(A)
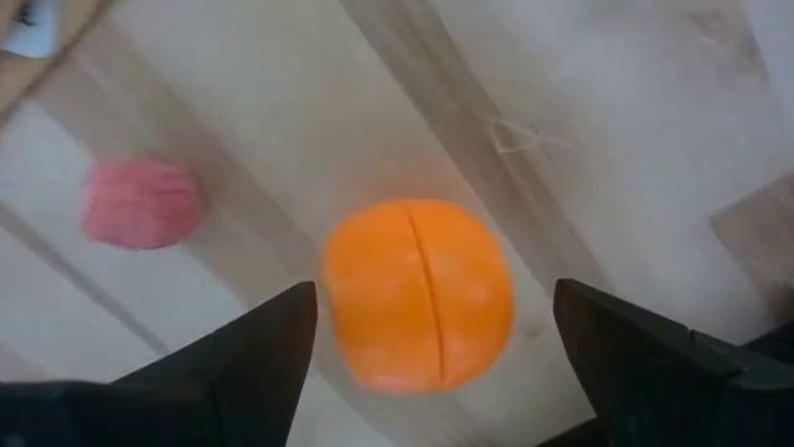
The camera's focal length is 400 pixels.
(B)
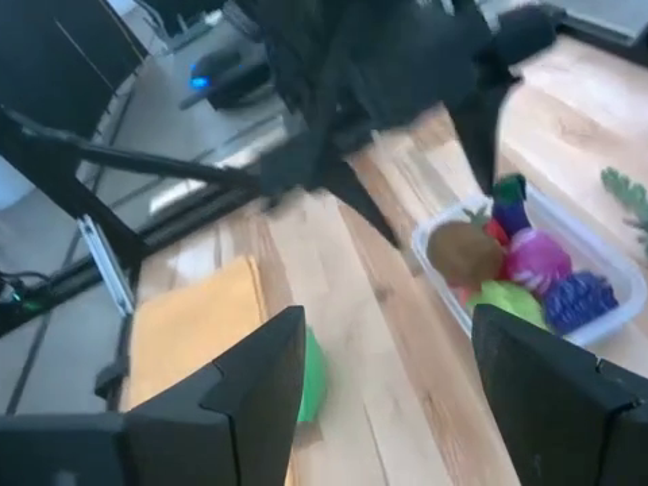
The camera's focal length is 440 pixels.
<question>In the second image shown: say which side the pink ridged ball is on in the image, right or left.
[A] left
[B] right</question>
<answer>[B]</answer>
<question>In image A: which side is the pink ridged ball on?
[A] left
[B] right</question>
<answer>[A]</answer>
